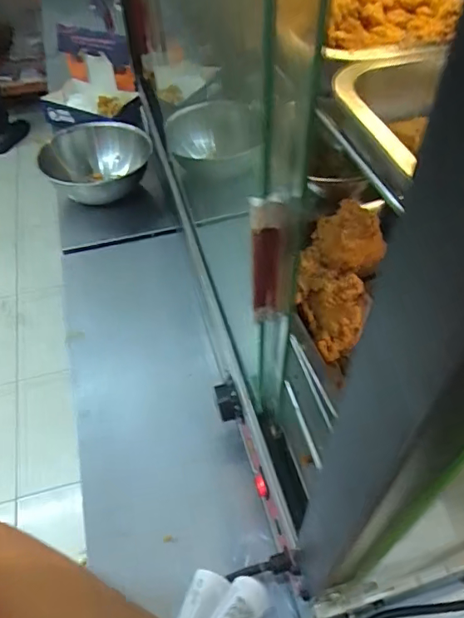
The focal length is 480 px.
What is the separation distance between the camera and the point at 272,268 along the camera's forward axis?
29.4cm

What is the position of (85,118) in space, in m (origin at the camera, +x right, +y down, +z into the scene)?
(-0.283, -0.368, 0.934)

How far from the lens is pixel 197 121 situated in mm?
916

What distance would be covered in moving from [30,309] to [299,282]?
164.4cm

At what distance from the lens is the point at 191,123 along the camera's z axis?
91.3 centimetres

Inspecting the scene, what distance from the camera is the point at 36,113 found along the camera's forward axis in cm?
243.7

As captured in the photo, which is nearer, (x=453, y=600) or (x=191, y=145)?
(x=453, y=600)

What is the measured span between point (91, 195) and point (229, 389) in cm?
45.5

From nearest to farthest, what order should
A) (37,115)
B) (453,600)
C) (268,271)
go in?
(268,271) → (453,600) → (37,115)

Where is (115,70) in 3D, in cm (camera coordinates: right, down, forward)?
(-26.3, -53.8, 109.0)

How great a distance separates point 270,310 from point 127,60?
92.5cm

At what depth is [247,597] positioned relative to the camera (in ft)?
1.259

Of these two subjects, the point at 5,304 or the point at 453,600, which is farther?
the point at 5,304

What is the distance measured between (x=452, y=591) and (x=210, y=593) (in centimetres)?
24.6

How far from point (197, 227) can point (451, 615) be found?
0.611 metres

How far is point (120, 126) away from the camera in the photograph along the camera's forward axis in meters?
0.870

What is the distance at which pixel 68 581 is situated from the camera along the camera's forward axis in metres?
0.308

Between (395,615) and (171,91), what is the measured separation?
94.1 centimetres

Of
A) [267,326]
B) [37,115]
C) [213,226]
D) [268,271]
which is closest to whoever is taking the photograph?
[268,271]

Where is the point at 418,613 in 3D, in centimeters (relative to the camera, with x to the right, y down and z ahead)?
(17.9, 29.1, 46.3)

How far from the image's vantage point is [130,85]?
1076mm

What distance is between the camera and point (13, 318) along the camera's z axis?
1.863 meters

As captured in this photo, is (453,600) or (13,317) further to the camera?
(13,317)
